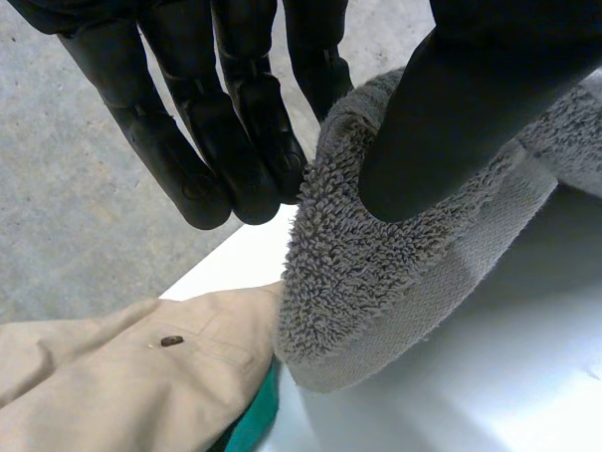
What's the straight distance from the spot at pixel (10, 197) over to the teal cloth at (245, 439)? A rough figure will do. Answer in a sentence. From the spot at pixel (10, 197) to the teal cloth at (245, 439) it is 466 millimetres.
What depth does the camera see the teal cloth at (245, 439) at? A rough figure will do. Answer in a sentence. Relative to the camera, the teal cloth at (245, 439) sits at a depth of 219 millimetres.
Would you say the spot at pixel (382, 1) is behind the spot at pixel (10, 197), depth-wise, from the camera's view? Yes.
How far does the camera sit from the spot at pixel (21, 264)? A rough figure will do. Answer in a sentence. The spot at pixel (21, 264) has a depth from the camera of 516 millimetres.
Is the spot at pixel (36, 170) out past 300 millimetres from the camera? Yes.
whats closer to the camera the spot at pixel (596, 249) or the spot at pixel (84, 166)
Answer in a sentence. Between the spot at pixel (84, 166) and the spot at pixel (596, 249), the nearer to the camera turns out to be the spot at pixel (596, 249).
